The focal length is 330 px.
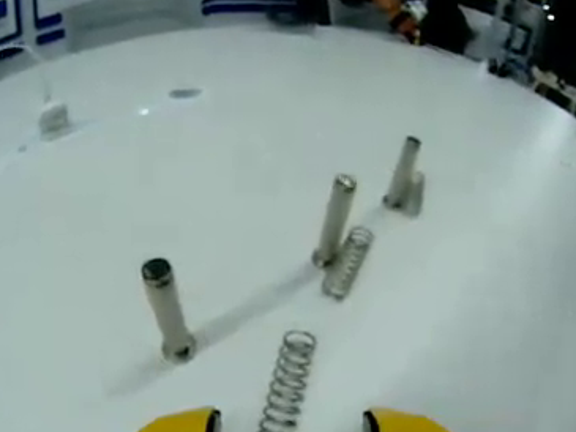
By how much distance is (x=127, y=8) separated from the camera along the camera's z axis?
0.73 metres

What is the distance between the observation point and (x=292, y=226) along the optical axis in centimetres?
22.1

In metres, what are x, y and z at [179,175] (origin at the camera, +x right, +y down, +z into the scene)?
(-0.085, -0.033, 0.253)

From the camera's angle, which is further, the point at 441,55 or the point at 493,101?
the point at 441,55

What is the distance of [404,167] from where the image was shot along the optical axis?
9.08 inches

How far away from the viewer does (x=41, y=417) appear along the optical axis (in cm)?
10.2

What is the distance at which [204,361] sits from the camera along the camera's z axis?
0.461 feet

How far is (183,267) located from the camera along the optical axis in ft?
0.60

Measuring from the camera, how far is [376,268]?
0.20 m

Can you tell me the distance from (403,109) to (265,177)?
28.9cm

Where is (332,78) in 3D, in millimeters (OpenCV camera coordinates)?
(73, -231, 522)

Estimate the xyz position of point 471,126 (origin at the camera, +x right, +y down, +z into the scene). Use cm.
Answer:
(28.5, -14.7, 45.9)

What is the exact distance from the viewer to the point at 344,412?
12.8 centimetres

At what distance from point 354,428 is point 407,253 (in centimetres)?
12.5

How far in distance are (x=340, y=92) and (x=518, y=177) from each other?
10.71 inches

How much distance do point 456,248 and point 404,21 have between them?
1.37 m

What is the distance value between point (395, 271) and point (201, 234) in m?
0.12

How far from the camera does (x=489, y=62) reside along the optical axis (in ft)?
3.72

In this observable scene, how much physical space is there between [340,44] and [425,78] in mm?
277

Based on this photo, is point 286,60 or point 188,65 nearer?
point 188,65

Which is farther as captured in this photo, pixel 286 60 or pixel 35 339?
pixel 286 60

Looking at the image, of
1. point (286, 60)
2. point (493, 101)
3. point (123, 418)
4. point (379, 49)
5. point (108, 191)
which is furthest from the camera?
point (379, 49)

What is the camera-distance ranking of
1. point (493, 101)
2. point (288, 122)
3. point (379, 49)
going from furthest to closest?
point (379, 49) → point (493, 101) → point (288, 122)
